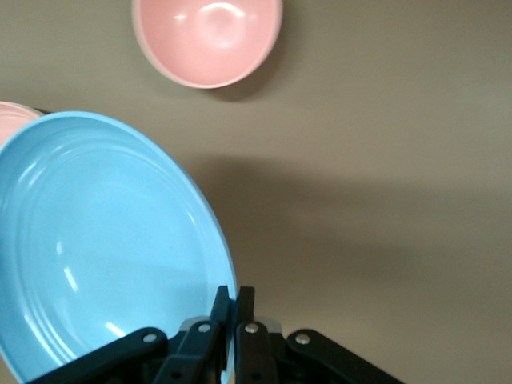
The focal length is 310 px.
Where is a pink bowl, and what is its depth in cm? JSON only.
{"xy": [203, 43], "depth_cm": 32.9}
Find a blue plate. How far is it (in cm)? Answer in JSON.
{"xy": [114, 250], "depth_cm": 17.3}
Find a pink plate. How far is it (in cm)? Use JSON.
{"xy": [14, 115], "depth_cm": 35.0}
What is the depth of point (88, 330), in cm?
18.2
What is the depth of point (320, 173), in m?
0.355
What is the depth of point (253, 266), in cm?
38.6
